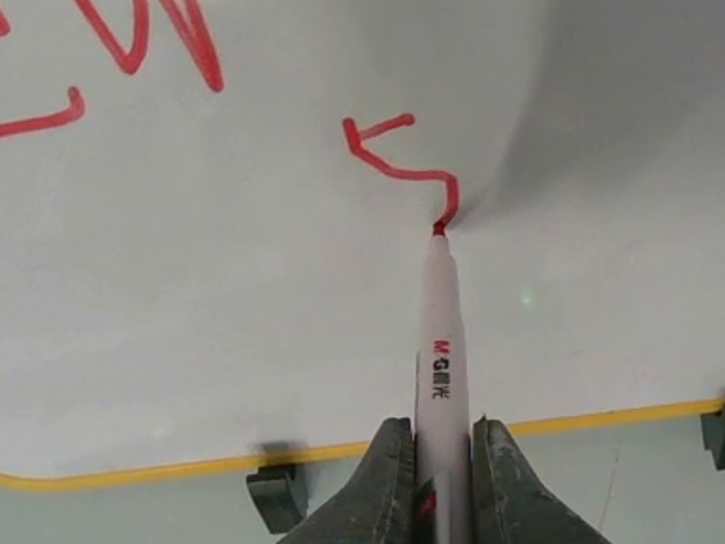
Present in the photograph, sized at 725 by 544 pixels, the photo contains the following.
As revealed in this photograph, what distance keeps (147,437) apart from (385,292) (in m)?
0.097

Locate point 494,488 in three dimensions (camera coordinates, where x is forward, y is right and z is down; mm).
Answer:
(101, 17, 28)

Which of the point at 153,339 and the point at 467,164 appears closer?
the point at 467,164

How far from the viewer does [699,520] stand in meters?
0.268

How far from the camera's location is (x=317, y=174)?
181 mm

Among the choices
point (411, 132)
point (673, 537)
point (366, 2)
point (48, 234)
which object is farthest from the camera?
point (673, 537)

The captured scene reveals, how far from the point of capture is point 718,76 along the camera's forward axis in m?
0.160

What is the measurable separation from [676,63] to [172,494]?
222 mm

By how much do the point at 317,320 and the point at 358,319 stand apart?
11 millimetres

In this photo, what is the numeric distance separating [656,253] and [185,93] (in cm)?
11.6

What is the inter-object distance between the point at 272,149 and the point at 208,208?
23 mm

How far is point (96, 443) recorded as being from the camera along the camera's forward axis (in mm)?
256

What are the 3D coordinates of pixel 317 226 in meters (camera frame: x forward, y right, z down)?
(0.193, -0.010, -0.010)

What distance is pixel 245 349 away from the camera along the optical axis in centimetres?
22.5

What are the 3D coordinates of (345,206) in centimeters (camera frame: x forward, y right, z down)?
(18.7, -0.3, -1.5)

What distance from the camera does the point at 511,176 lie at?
0.180 metres

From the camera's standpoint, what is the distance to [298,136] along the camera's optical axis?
0.174m

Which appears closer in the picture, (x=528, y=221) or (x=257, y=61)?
(x=257, y=61)

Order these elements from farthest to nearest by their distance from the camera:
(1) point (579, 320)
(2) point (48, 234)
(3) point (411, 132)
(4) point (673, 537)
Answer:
(4) point (673, 537) → (1) point (579, 320) → (2) point (48, 234) → (3) point (411, 132)

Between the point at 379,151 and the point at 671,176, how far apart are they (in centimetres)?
6.6

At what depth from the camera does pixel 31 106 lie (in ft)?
0.556

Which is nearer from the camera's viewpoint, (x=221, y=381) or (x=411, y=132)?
(x=411, y=132)

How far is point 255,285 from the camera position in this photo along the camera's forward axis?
0.679 feet
